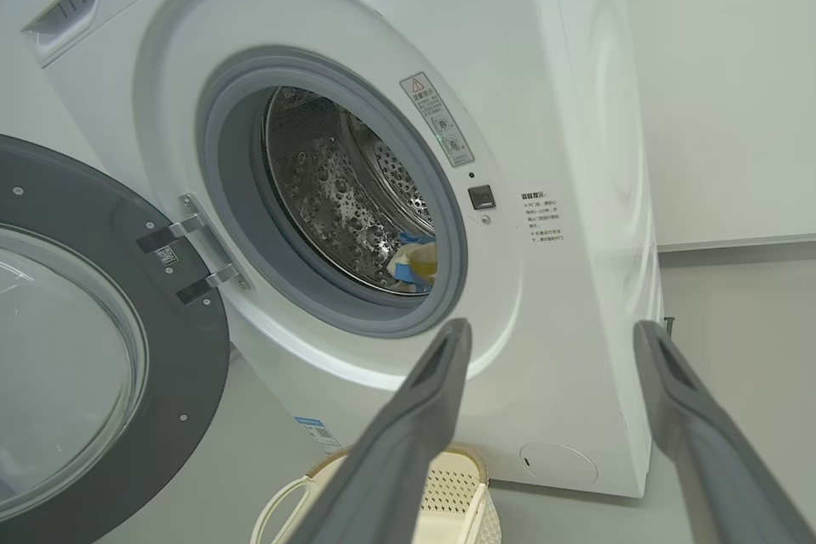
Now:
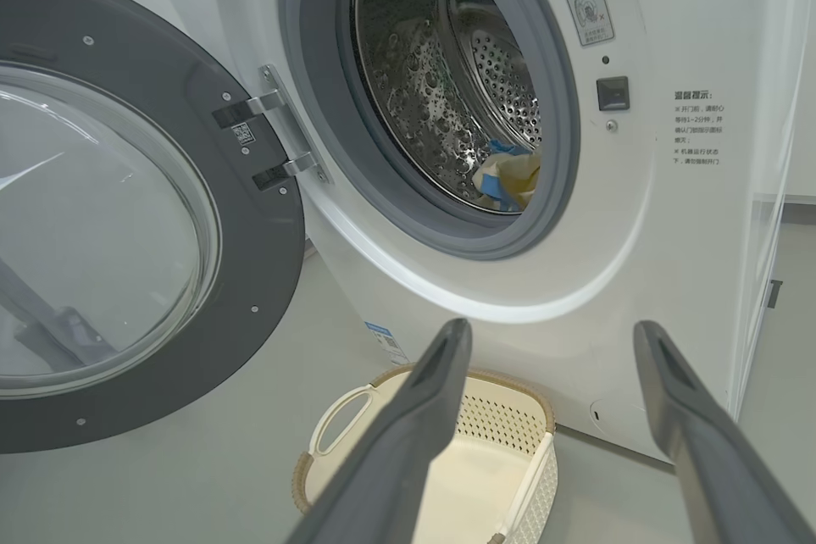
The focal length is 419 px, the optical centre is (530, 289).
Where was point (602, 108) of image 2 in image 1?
[476, 207]
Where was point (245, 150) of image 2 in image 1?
[168, 270]
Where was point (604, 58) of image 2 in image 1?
[470, 174]
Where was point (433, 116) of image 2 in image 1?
[345, 217]
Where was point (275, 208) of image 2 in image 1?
[200, 318]
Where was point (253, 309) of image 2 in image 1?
[183, 418]
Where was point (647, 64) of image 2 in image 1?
[500, 177]
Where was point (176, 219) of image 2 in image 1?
[103, 341]
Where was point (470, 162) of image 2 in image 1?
[385, 252]
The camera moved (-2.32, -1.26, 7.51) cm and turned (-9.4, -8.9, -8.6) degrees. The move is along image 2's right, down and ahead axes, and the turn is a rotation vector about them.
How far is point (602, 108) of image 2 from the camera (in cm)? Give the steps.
Match in image 1: (476, 207)
Lens distortion: small
Without the rotation = (476, 207) rotated by (9.4, 8.9, 8.6) degrees = (559, 131)
Disparity in x = 559 − 602 = -43 px
Pixels from centre = 559 − 530 = 29 px
Depth = (focal length × move right − pixels from centre × move ahead) ÷ disparity = (419 × (-2.32) − 29 × 7.51) ÷ (-43) = (-972.08 − 217.79) ÷ (-43) = -1189.87 ÷ (-43) = 27.7 cm
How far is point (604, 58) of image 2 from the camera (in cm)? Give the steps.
Match in image 1: (470, 174)
Lens distortion: small
Without the rotation = (470, 174) rotated by (9.4, 8.9, 8.6) degrees = (558, 94)
Disparity in x = 558 − 604 = -46 px
Pixels from centre = 558 − 530 = 28 px
Depth = (focal length × move right − pixels from centre × move ahead) ÷ disparity = (419 × (-2.32) − 28 × 7.51) ÷ (-46) = (-972.08 − 210.28) ÷ (-46) = -1182.36 ÷ (-46) = 25.7 cm
